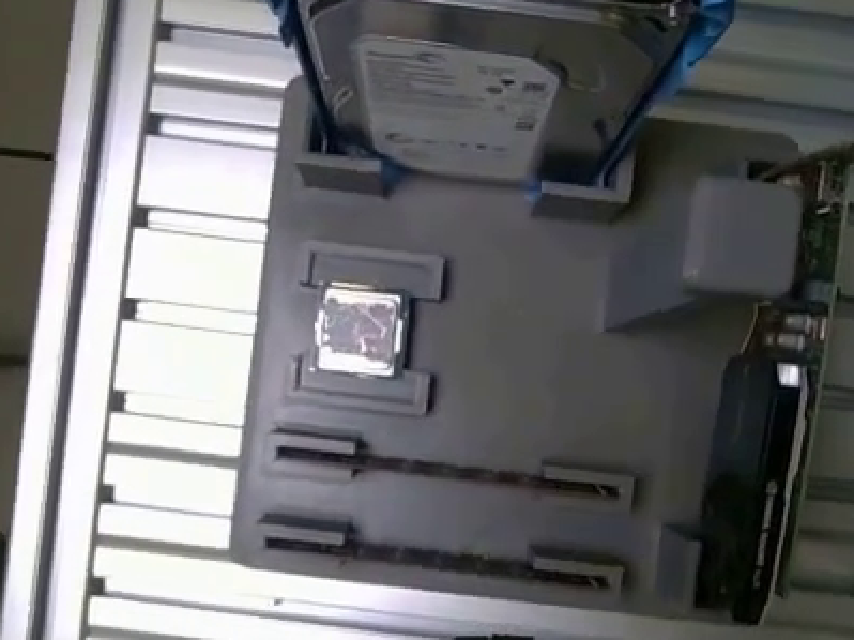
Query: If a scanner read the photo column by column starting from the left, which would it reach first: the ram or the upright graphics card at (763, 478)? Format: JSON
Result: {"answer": "the ram"}
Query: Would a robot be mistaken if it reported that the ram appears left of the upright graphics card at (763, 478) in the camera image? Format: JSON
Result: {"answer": "no"}
